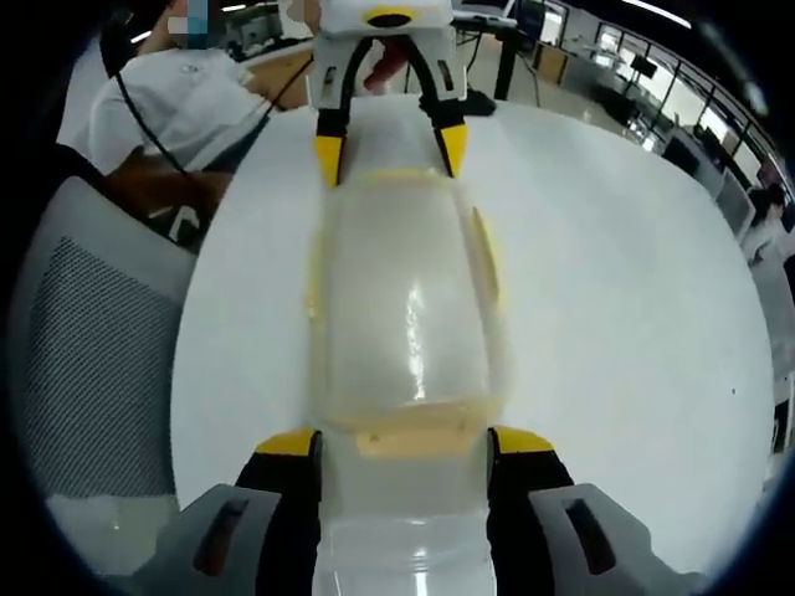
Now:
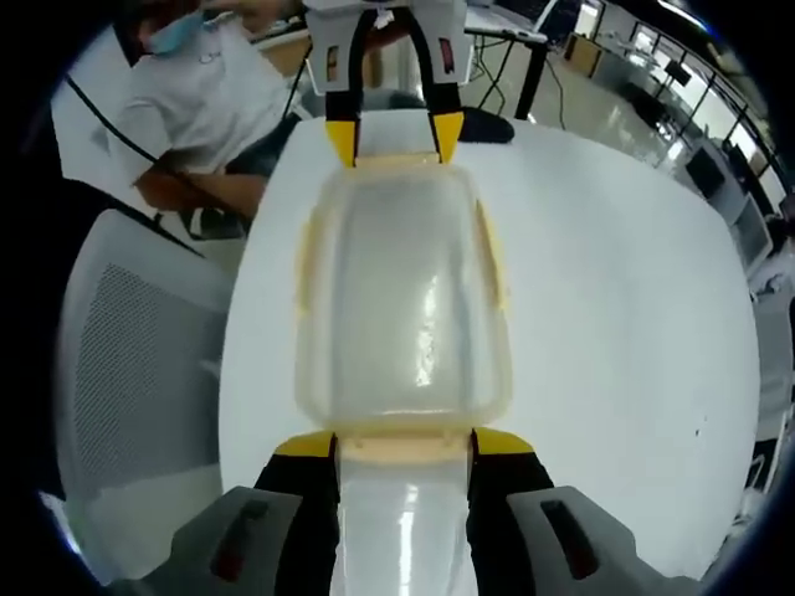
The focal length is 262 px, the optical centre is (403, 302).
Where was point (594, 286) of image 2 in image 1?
[608, 244]
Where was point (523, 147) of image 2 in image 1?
[507, 124]
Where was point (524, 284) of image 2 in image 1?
[536, 241]
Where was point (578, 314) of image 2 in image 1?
[599, 272]
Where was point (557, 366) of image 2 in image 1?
[591, 331]
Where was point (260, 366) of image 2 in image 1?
[215, 359]
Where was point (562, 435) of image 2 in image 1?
[610, 415]
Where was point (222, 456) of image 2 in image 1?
[176, 477]
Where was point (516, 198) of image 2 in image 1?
[508, 162]
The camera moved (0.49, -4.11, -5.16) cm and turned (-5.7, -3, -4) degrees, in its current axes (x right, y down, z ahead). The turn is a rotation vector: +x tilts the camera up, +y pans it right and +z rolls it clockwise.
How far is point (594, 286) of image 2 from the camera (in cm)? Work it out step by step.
Match in image 1: (608, 244)
Lens distortion: too large to triangulate
Estimated depth ≈ 22.0 cm
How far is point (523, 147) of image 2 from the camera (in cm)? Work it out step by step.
Match in image 1: (507, 124)
Lens distortion: too large to triangulate
Estimated depth ≈ 29.0 cm
